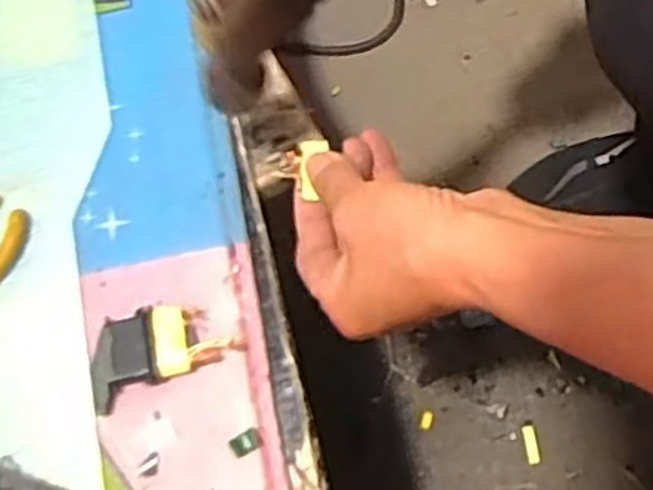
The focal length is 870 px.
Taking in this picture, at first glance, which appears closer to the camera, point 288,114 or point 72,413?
point 72,413

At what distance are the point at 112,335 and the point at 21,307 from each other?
49 mm

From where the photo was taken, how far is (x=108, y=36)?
449mm

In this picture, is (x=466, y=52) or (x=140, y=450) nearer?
(x=140, y=450)

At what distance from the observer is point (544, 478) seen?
625 mm

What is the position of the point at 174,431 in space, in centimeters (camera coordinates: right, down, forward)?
(-6.5, 8.0, 38.2)

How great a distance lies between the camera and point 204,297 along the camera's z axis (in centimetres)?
39.8

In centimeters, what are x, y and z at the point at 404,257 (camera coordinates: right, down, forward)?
(3.2, 0.5, 34.7)

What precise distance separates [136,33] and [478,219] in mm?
216

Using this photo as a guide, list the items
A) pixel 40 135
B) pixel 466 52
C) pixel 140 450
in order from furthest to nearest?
pixel 466 52 > pixel 40 135 > pixel 140 450

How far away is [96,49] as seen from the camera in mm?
445

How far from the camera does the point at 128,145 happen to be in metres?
0.426

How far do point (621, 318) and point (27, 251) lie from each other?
27.1cm

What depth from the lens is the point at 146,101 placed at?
1.417ft

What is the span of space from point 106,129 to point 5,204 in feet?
0.193

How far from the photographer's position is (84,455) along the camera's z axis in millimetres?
385

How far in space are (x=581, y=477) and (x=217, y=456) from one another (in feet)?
1.126

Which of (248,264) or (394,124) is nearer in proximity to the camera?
(248,264)

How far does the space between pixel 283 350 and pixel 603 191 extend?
34.3cm

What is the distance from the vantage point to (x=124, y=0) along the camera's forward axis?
456 mm

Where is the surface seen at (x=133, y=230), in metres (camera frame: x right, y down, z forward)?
(-0.090, -0.007, 0.412)

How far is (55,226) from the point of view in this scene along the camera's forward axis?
0.418m

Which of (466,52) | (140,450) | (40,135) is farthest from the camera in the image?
(466,52)
